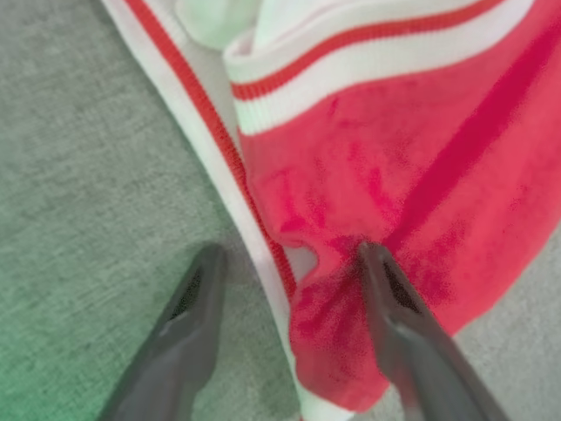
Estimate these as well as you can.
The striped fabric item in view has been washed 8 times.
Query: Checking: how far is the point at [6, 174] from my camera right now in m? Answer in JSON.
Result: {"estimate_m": 0.087}
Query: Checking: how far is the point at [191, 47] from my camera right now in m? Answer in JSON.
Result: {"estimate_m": 0.090}
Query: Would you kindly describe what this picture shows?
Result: A close-up shows two dark gripper fingers at a piece of red fabric with white and red striped edging, lying on a grey-green surface.
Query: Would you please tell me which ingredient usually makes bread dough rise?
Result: Yeast.
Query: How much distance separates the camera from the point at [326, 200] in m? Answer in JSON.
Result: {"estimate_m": 0.103}
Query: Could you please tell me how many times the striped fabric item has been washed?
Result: It has been washed 8 times.
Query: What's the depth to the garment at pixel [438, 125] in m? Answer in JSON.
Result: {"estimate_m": 0.116}
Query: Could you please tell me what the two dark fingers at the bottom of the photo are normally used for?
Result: They are normally used for gripping and holding objects.
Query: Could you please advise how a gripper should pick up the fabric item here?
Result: Pinch a fold gently.
